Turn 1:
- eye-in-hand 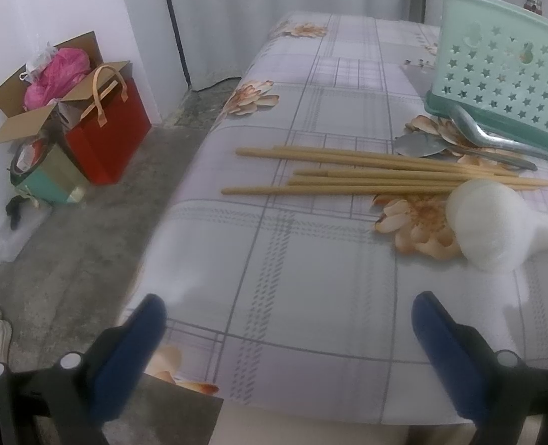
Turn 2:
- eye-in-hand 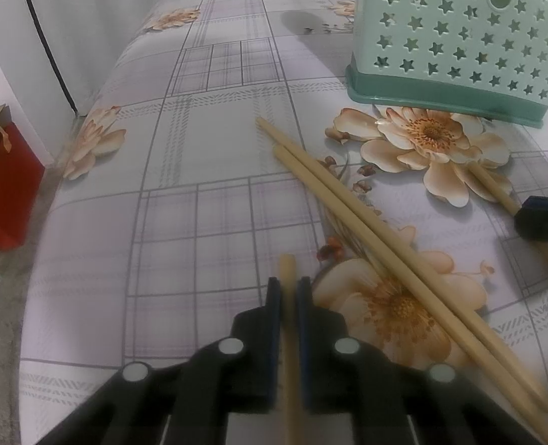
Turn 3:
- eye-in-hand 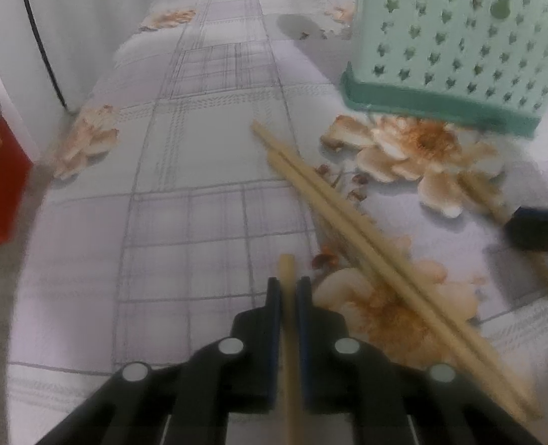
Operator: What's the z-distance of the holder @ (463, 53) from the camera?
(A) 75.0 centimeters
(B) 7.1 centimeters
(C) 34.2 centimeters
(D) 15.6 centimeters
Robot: (D)
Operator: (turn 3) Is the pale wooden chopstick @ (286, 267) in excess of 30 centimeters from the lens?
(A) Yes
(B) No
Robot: (B)
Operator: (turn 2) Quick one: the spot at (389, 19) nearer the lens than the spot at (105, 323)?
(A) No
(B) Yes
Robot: (A)
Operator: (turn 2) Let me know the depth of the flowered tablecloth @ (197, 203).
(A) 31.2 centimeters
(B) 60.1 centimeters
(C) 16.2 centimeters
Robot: (C)
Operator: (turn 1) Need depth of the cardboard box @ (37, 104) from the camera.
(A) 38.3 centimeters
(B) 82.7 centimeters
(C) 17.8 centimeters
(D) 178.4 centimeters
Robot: (B)
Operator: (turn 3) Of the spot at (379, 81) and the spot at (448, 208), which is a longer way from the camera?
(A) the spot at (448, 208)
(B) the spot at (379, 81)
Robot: (B)
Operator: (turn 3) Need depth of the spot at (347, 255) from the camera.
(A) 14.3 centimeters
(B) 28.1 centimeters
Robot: (A)
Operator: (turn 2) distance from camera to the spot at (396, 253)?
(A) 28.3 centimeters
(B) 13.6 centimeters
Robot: (B)
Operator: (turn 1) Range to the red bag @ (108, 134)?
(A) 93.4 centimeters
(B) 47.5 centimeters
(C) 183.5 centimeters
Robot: (A)
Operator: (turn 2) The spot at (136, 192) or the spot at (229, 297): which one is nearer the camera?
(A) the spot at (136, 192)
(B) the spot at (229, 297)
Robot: (B)
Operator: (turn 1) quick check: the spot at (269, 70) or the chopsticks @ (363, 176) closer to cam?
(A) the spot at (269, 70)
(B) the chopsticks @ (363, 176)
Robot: (B)
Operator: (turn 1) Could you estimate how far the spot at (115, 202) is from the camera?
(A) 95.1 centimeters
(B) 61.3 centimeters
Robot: (A)
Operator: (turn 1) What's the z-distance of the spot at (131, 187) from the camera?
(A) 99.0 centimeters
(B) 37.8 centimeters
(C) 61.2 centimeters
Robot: (A)
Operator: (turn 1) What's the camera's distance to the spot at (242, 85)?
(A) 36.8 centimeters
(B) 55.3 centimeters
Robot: (A)
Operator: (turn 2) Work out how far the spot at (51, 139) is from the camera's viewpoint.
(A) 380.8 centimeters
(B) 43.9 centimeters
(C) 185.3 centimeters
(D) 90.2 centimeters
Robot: (D)
